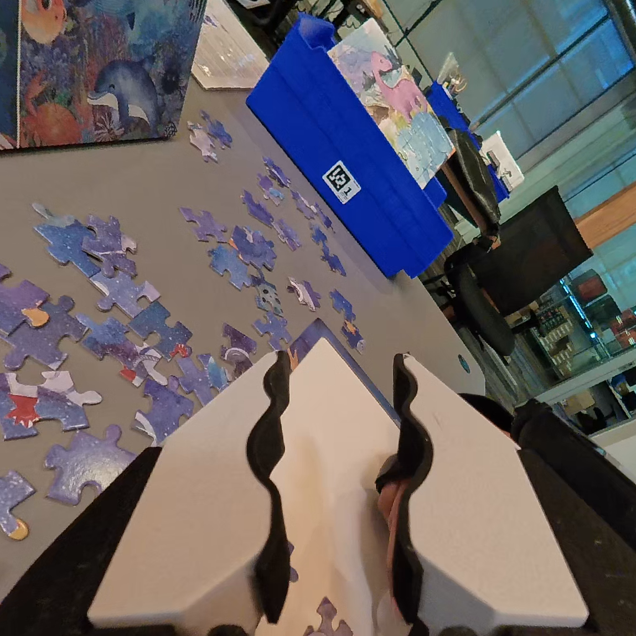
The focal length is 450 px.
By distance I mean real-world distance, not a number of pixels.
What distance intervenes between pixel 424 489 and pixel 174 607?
0.046m

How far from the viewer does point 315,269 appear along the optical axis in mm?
456

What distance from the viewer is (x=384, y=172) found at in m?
0.559

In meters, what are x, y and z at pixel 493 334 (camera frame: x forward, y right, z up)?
(2.084, 0.840, -0.091)

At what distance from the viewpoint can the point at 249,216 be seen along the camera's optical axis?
0.415 metres

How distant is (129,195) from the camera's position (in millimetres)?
306

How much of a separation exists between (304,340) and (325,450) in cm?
9.8

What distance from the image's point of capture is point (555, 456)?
19.4 centimetres

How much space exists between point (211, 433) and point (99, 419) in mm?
124

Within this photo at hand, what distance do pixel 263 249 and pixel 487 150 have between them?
8.064 feet

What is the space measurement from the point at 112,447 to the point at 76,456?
0.016 m

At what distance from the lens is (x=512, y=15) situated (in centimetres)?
541.4

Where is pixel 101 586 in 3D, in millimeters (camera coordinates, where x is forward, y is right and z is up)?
(63, -32, -40)

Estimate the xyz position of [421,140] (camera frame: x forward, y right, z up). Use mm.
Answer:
(740, 164, 262)

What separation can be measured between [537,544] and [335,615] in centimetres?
20.0

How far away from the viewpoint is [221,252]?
0.346 m

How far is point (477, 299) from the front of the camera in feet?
7.289

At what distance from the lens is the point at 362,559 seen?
26.1 centimetres
